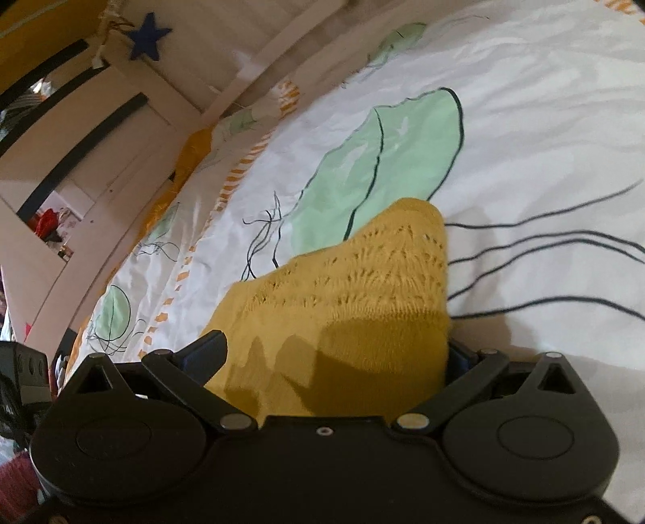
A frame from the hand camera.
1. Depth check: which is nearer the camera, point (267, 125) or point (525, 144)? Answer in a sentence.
Point (525, 144) is nearer the lens.
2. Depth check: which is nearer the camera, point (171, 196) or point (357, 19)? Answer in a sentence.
Point (357, 19) is nearer the lens.
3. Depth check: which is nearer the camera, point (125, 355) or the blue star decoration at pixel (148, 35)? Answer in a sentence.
Point (125, 355) is nearer the lens.
